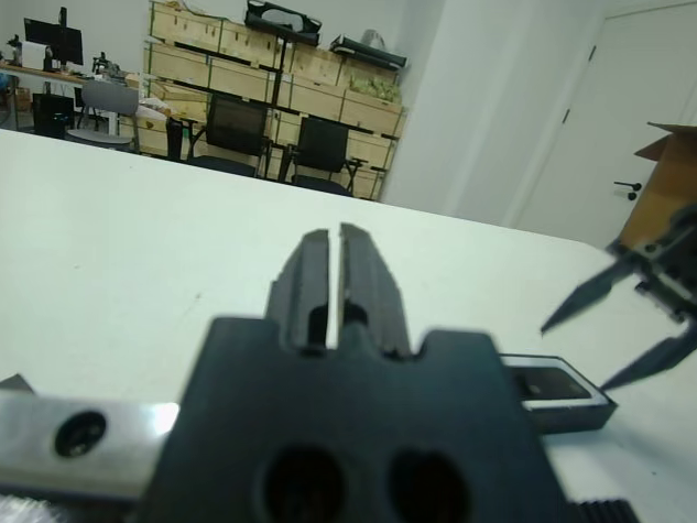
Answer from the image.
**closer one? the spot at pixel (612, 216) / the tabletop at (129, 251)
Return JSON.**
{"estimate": "tabletop at (129, 251)"}

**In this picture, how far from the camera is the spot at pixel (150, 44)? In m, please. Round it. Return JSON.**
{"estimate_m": 2.1}

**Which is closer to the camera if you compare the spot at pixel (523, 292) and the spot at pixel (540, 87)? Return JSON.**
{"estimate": "spot at pixel (523, 292)"}

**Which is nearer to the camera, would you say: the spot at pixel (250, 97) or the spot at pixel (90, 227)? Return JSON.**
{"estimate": "spot at pixel (90, 227)"}

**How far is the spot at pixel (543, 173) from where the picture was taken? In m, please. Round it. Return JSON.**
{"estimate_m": 2.5}

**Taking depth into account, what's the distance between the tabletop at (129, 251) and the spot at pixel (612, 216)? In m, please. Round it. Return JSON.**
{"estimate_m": 2.5}

